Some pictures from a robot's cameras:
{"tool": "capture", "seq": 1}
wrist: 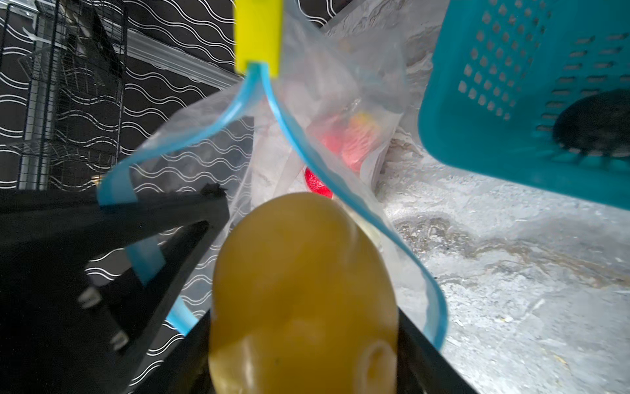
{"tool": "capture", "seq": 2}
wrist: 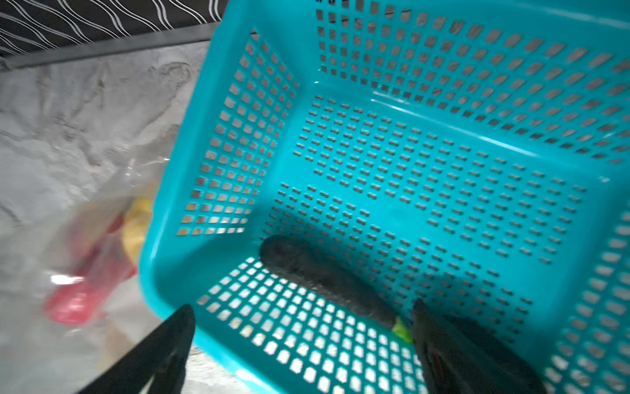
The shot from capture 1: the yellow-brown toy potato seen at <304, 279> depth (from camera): 67 millimeters
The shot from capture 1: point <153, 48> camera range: 498 millimeters
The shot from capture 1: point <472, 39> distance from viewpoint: 149 millimeters
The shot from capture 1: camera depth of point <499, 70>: 168 millimeters
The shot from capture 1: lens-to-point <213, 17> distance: 438 millimeters
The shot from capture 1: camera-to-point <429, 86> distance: 157 millimeters
